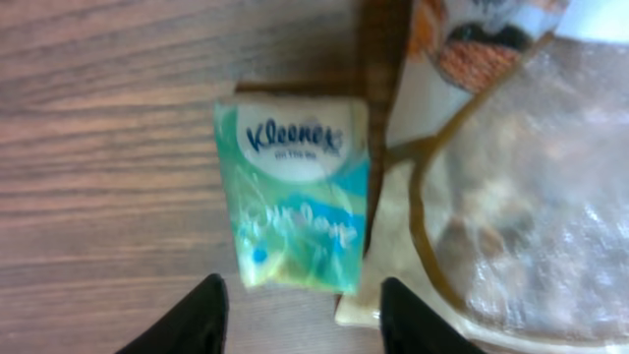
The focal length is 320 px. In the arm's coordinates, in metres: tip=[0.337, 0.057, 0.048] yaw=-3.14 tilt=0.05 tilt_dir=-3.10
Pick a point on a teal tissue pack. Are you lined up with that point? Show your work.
Teal tissue pack: at (291, 139)
Going straight down, the gripper lands at: (308, 247)
Offset right in the picture ≈ -0.005 m
Offset up in the picture ≈ 0.040 m
Picture right, in the arm's axes = (cos(yaw), sin(yaw)) = (cos(-3.14), sin(-3.14)) = (-1.000, -0.002)
Picture up, in the arm's axes = (-sin(yaw), cos(yaw)) = (0.002, -1.000)
Move = offset right * picture right + offset up * picture up = -0.005 * (-1.000, -0.002) + 0.040 * (0.002, -1.000) = (0.005, -0.040) m
Goal = tip + move = (0.337, 0.057) + (0.005, -0.040) = (0.342, 0.017) m
Distance to move = sqrt(0.005^2 + (-0.040)^2) = 0.040 m
Lined up (within 0.02 m)? 0.040 >= 0.02, so no
